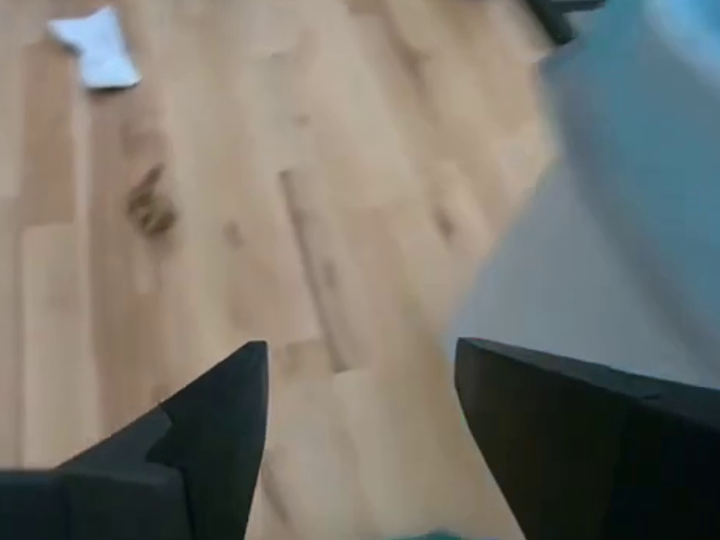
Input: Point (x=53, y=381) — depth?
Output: 345 millimeters
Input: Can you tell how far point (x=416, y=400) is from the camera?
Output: 389 millimeters
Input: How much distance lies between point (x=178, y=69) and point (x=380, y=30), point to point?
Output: 232 millimeters
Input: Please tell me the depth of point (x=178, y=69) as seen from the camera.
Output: 505 millimeters
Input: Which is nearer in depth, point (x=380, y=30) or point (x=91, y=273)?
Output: point (x=91, y=273)
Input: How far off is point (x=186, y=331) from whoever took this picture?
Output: 380 millimeters
